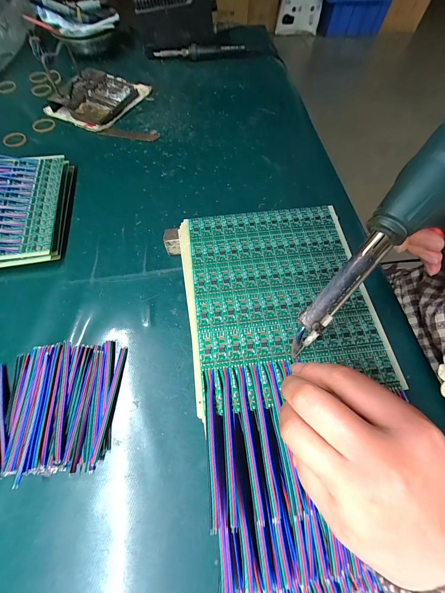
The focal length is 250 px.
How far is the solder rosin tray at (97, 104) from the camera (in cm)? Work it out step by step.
Opposite edges: (43, 110), (151, 88)
True size ~ 19.1 cm
Size in pixels = sqrt((151 - 43)**2 + (110 - 88)**2) = 110 px
Depth = focal length * true size / size in pixels = 250 * 19.1 / 110 = 43.4 cm
